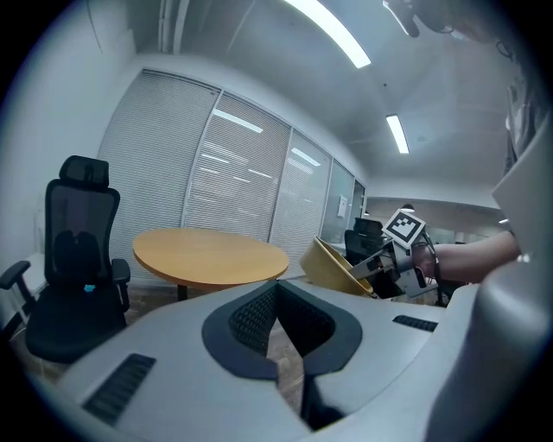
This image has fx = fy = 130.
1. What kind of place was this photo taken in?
It was taken indoors, in what looks like an office.
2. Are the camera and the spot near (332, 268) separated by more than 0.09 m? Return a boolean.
true
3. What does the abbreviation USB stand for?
Universal Serial Bus
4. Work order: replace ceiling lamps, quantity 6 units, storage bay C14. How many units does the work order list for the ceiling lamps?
The work order lists 6 units.
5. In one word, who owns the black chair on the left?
Unknown
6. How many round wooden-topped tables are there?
There is one round wooden-topped table.
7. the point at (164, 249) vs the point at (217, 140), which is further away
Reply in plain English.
Of the point at (164, 249) and the point at (217, 140), the camera is farther from the point at (217, 140).
